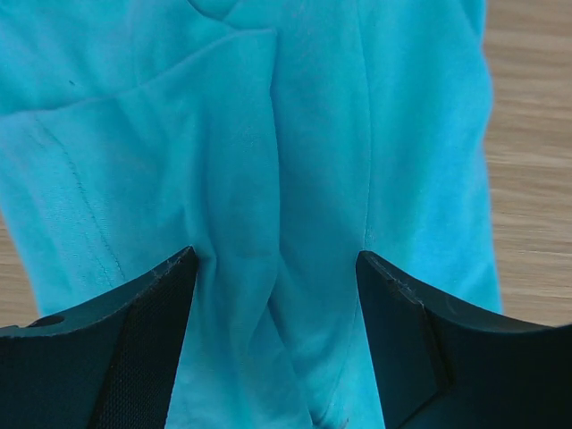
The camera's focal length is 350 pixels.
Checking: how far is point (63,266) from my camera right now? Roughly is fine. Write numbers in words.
one hundred forty-nine millimetres
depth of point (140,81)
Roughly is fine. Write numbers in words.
one hundred thirty-nine millimetres
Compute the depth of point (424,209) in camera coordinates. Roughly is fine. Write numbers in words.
one hundred fifty-two millimetres
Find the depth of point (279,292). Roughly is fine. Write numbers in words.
one hundred fifty-two millimetres
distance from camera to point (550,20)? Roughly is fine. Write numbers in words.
one hundred fifty-three millimetres
